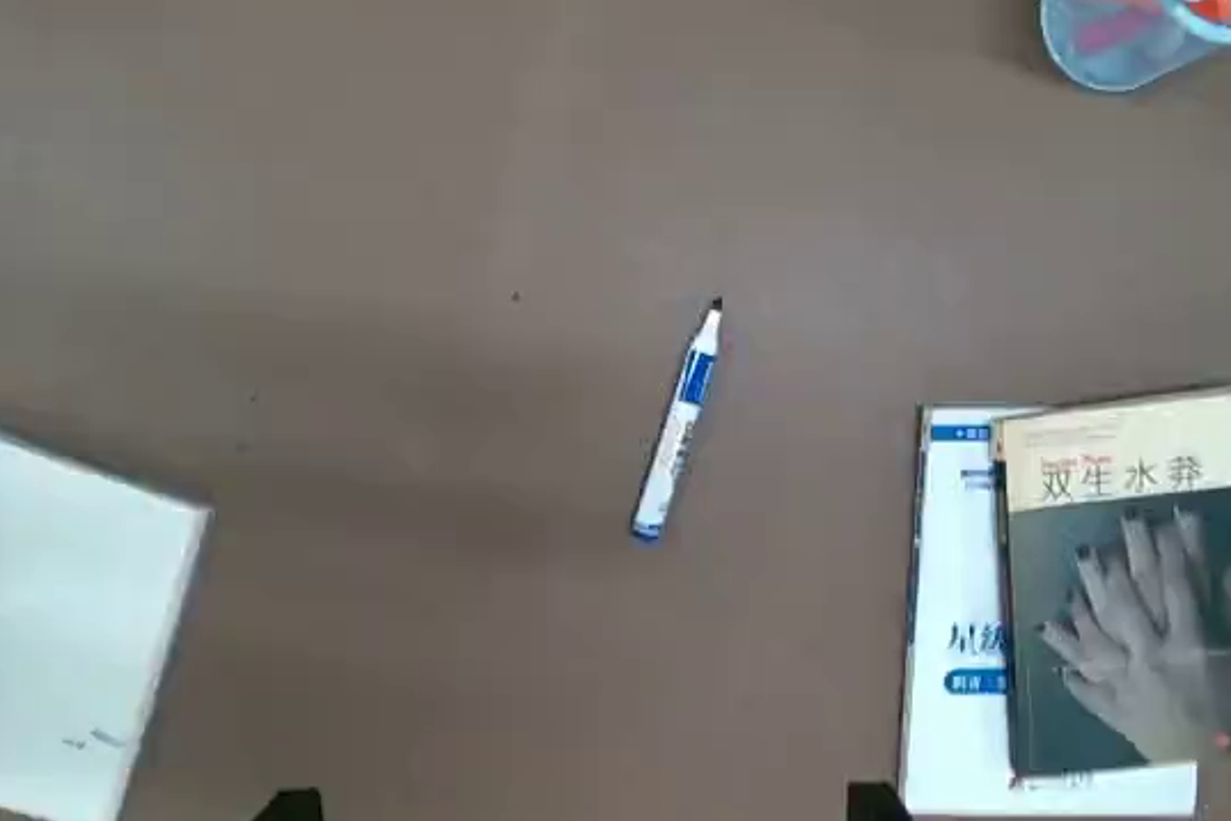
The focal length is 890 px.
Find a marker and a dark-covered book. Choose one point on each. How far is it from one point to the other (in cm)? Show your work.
Marker: at (677, 420), depth ≈ 48.1 cm
Dark-covered book: at (1154, 579), depth ≈ 48.2 cm
Difference across the image ≈ 27.5 cm
Depth difference = 48.2 − 48.1 = 0.1 cm
Distance = √(difference across the image² + depth difference²) = √(27.5² + 0.1²) = 27.5 cm
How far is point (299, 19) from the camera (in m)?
0.46
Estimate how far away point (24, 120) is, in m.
0.46
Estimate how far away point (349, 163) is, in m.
0.47
